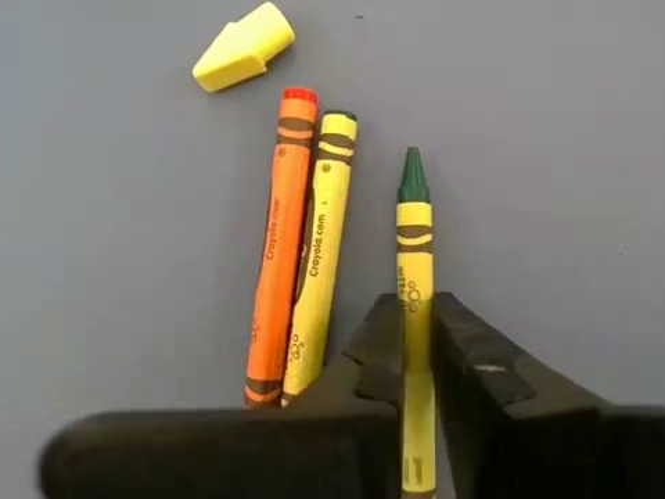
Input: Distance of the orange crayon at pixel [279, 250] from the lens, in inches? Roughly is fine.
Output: Approximately 4in
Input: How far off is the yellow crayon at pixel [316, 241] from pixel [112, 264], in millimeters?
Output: Approximately 50mm
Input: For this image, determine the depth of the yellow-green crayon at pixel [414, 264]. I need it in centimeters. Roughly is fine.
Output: Approximately 10cm
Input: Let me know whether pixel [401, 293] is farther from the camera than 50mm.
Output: Yes
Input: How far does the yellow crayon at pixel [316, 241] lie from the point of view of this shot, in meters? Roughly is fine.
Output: Approximately 0.10m
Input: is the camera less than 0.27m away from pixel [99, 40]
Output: Yes
